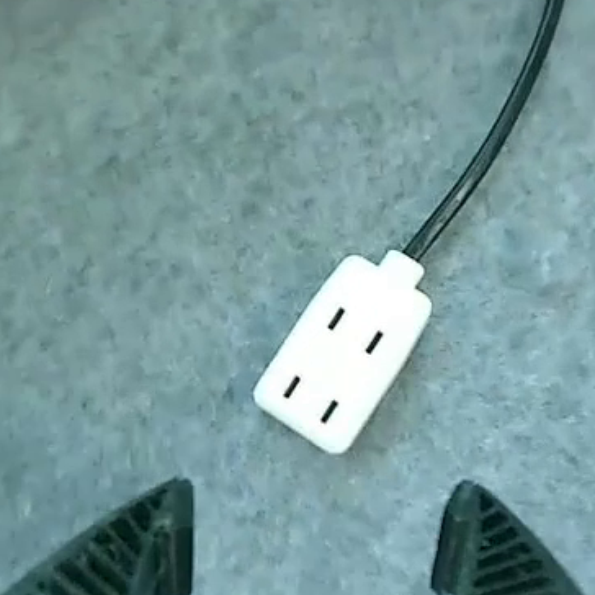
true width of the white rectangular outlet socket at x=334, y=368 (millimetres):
31
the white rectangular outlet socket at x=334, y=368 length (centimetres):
5.7
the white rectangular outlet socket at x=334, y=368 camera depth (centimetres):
20.0
